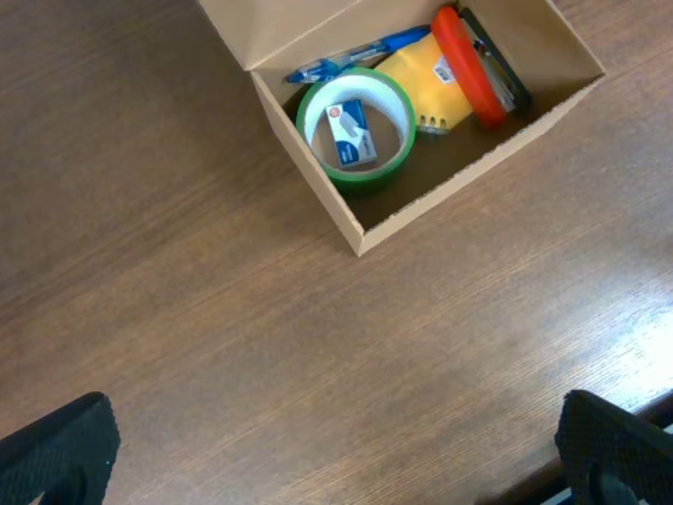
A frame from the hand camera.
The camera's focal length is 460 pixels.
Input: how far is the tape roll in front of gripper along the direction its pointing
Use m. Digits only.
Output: 0.308
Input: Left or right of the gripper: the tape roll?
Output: right
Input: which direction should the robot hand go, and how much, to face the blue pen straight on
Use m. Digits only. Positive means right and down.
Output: -0.011, -0.047
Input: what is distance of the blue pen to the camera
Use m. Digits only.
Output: 0.336
